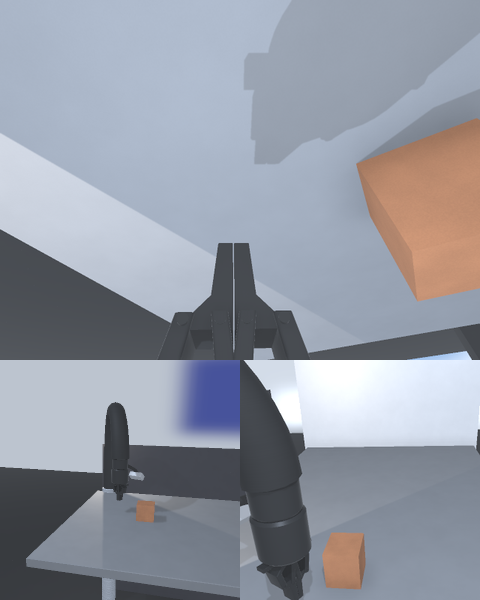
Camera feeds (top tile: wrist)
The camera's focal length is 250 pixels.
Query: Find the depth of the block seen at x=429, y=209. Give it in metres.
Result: 0.128 m
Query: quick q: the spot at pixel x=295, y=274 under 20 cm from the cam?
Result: No
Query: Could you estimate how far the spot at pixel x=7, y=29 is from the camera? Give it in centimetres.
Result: 11.5 cm
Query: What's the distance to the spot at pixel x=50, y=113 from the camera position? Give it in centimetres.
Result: 14.2 cm
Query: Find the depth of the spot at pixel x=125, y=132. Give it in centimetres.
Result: 15.1 cm
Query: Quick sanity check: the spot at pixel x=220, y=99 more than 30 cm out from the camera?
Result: No
